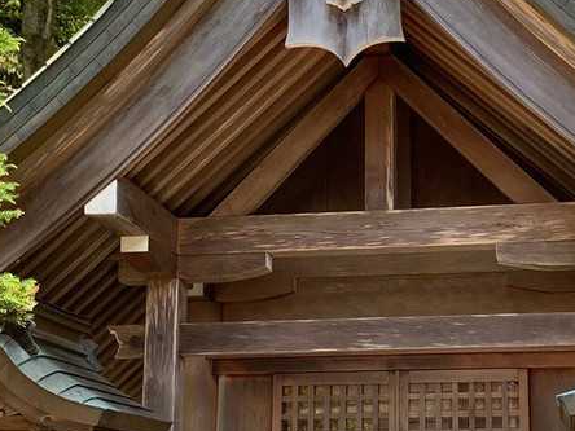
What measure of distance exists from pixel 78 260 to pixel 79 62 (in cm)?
146

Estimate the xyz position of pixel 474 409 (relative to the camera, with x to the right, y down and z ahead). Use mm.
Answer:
(1099, 1143, 6549)

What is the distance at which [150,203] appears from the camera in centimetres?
619

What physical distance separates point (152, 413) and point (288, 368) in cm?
108

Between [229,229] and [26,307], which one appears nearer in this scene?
[26,307]

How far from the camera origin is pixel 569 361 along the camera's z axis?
6.44 m

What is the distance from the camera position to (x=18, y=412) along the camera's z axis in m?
5.61

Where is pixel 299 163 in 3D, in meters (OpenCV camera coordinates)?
(0.08, -0.31, 6.73)

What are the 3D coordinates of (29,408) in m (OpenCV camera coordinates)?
(-1.24, 0.93, 5.56)

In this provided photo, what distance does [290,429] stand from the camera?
6.81m

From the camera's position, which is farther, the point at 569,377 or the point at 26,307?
the point at 569,377

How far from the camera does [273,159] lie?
6532 millimetres

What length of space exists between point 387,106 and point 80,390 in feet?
7.52

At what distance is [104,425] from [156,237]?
1090mm

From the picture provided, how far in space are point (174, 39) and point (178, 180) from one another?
94 cm

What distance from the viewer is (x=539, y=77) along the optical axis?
5.37 meters

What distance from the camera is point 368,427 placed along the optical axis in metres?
6.77

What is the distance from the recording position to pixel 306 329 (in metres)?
6.26

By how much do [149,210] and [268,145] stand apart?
3.28 ft

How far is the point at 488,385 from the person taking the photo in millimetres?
6577
